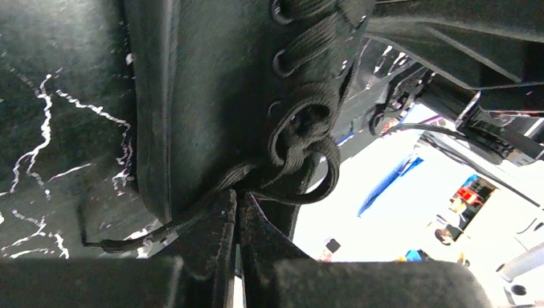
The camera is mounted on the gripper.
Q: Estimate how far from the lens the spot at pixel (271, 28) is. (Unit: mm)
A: 111 mm.
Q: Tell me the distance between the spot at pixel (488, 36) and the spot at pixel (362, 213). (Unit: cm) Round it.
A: 80 cm.
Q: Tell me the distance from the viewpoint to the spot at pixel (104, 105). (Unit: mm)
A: 127 mm.
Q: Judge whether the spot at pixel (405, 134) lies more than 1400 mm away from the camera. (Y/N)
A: N.
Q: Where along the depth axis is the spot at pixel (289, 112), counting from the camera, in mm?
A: 116 mm.
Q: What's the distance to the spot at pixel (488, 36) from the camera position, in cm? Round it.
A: 14 cm.
